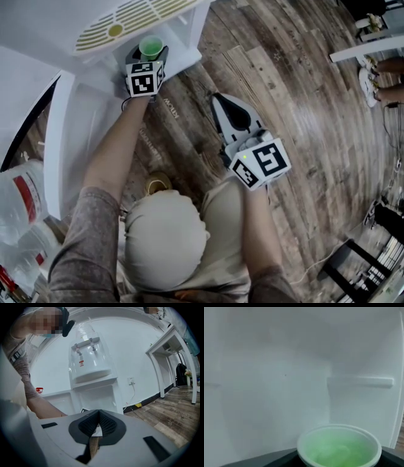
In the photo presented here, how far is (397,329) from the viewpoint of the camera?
83mm

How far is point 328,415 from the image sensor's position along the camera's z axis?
0.698 feet

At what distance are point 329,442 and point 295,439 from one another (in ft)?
0.357

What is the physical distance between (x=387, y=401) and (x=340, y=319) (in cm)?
19.1

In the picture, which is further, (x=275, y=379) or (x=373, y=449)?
(x=275, y=379)

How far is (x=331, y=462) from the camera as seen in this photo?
0.259 ft

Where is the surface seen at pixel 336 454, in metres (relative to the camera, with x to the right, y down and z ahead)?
(0.030, 0.074, 0.079)

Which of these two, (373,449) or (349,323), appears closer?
(373,449)

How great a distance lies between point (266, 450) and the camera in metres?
0.145

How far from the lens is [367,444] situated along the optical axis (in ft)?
0.192

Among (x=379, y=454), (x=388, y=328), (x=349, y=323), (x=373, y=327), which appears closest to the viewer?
(x=379, y=454)

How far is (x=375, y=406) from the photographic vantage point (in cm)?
11.9

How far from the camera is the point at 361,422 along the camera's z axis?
14.0cm

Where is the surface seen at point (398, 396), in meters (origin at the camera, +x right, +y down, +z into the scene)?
(0.137, 0.010, 0.087)

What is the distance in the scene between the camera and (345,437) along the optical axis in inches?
3.01

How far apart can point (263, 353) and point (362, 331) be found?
174mm

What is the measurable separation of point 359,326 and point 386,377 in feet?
0.381

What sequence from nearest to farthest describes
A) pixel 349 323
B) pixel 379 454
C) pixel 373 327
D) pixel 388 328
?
pixel 379 454 → pixel 388 328 → pixel 373 327 → pixel 349 323

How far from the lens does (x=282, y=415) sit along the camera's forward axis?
161 millimetres

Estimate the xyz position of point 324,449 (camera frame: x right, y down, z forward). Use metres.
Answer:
(0.018, 0.067, 0.083)

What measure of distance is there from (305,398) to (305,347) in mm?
97

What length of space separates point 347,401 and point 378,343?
0.126m
